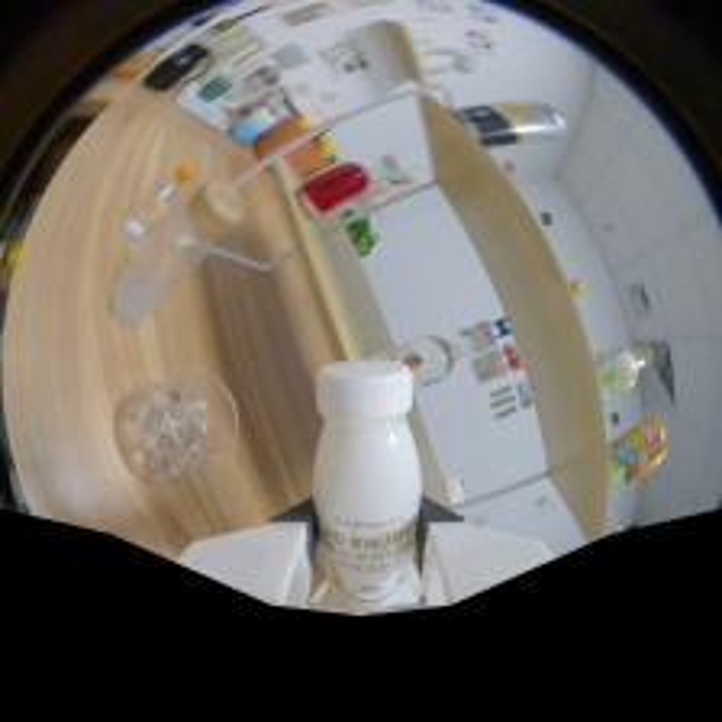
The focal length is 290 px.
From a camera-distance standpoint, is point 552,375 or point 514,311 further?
point 514,311

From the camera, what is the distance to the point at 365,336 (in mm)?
267

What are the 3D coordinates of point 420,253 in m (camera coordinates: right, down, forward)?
(0.447, -0.828, 1.975)

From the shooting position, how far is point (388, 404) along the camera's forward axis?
0.308 feet

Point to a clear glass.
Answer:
(175,423)

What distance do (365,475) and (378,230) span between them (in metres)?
2.206

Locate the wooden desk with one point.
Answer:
[98,275]

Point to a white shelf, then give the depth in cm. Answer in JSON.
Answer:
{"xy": [436, 275], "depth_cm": 195.5}

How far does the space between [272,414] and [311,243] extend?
222 mm

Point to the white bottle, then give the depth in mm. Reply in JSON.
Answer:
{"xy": [362, 485], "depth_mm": 95}

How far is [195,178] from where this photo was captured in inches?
12.50

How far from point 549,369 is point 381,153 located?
1394 millimetres

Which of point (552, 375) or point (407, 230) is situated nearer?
point (552, 375)

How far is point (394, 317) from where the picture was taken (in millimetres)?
2068

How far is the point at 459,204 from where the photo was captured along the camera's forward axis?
11.70 inches

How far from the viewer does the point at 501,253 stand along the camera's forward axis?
0.241 metres

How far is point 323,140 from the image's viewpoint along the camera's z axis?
57.6 cm

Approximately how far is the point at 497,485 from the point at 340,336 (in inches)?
87.69

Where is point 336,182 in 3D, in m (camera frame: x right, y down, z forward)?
(-0.022, -0.165, 0.218)

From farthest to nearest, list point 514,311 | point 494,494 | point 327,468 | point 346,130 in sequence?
point 346,130 → point 494,494 → point 514,311 → point 327,468

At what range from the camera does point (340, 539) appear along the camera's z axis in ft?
0.331
